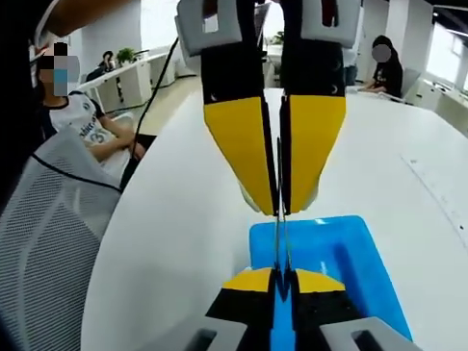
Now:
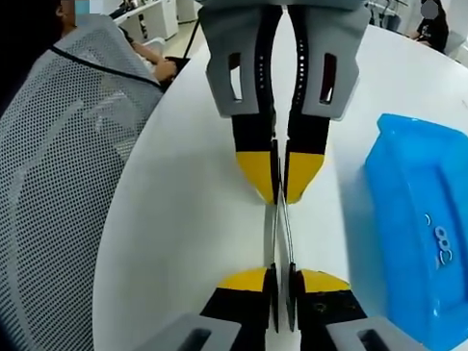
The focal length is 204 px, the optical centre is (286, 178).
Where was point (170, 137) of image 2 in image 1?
[127, 237]
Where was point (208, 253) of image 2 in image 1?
[151, 319]
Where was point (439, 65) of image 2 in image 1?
[381, 119]
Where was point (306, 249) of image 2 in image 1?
hidden
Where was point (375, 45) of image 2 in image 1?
hidden
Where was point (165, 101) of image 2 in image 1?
[123, 204]
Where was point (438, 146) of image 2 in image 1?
[328, 234]
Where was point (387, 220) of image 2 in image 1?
hidden
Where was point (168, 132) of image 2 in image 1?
[125, 233]
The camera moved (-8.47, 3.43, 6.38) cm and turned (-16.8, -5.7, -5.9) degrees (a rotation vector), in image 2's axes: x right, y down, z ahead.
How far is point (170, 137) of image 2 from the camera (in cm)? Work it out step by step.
Same point in image 1: (127, 237)
Lens distortion: too large to triangulate
Depth by eye ≈ 17.8 cm
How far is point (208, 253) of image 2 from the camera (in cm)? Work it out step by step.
Same point in image 1: (151, 319)
Lens distortion: too large to triangulate
Depth by eye ≈ 12.5 cm
